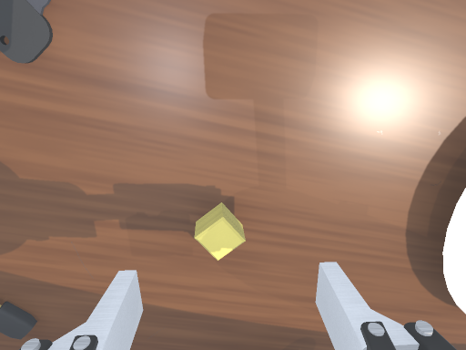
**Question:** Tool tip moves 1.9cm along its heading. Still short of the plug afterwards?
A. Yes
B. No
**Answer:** A. Yes

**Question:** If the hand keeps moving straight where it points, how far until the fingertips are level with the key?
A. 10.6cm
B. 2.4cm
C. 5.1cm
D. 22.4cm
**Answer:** C. 5.1cm

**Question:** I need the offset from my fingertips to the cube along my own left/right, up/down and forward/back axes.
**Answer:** left by 0.5cm, up by 0.5cm and forward by 3.8cm

